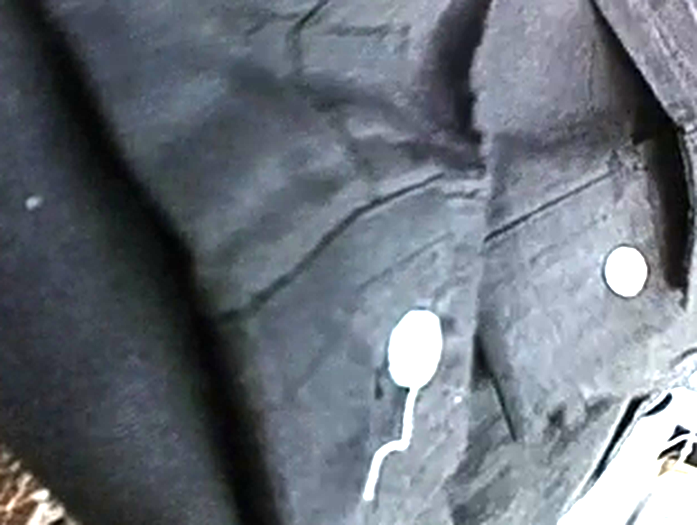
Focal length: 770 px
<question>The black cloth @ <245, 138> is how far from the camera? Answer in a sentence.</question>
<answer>That's 11.2 cm.</answer>
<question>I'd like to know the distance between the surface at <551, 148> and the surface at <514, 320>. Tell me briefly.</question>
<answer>About 4.3 cm, straight-line.</answer>
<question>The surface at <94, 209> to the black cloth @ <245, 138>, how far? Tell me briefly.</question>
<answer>Close to 2.7 cm.</answer>
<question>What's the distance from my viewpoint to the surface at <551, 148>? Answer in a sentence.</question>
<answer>It's 18.8 cm away.</answer>
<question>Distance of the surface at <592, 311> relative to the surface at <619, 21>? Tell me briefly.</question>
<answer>About 8.2 cm.</answer>
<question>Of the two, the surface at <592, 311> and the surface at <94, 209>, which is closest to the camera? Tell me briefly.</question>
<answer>The surface at <94, 209>.</answer>
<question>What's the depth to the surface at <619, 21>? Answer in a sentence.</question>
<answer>The camera is 20.4 cm from the surface at <619, 21>.</answer>
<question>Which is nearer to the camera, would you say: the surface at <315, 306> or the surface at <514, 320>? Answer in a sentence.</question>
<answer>That's the surface at <315, 306>.</answer>
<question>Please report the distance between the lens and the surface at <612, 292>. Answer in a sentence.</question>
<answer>It's 21.0 cm away.</answer>
